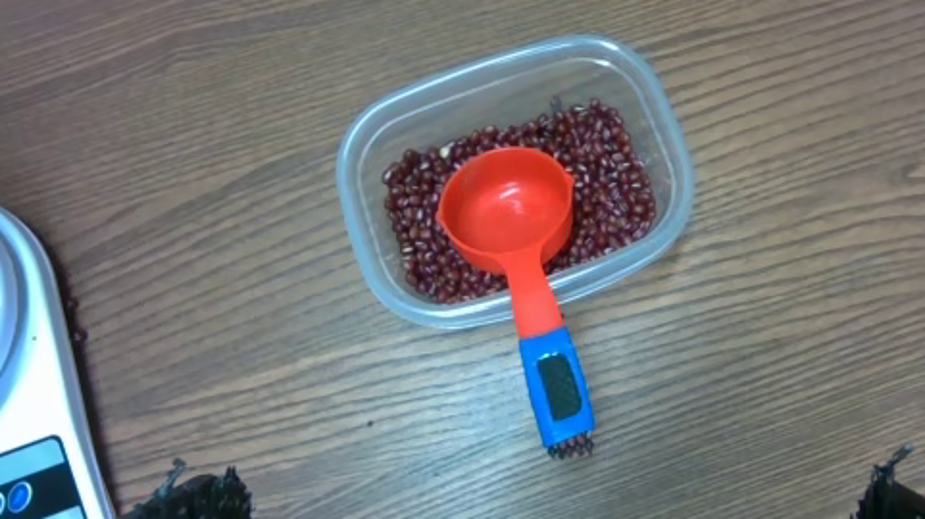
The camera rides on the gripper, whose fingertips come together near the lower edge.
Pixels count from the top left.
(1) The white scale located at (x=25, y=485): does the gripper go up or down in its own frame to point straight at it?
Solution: Down
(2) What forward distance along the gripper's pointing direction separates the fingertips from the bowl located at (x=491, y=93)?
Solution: 24.6cm
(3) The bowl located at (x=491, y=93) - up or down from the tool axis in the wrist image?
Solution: Up
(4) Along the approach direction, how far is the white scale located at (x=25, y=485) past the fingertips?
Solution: 17.3cm
